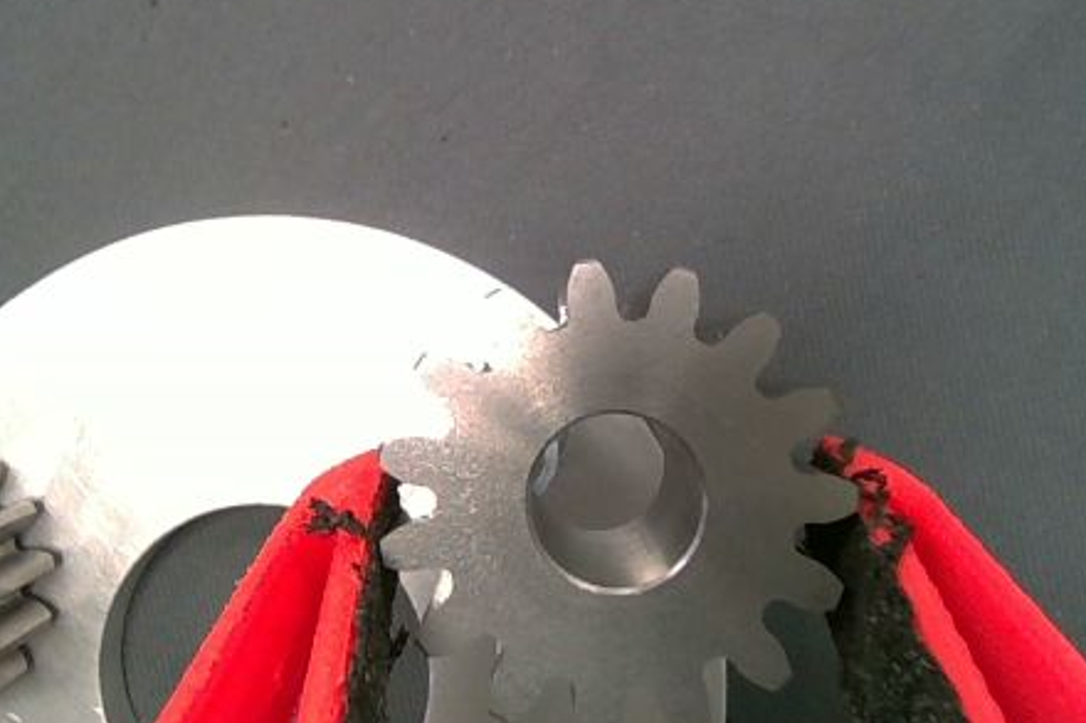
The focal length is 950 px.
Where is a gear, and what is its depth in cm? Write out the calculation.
Location: (620, 561)
Edges: (427, 645), (803, 390)
Span in pixels = sqrt((803 - 427)^2 + (645 - 390)^2) = 454 px
True span: about 3.7 cm
Depth = focal length * true span / span in pixels = 950 * 3.7 / 454 = 7.7 cm
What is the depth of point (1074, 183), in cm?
14.8
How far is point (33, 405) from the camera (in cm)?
14.6
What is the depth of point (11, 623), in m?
0.14
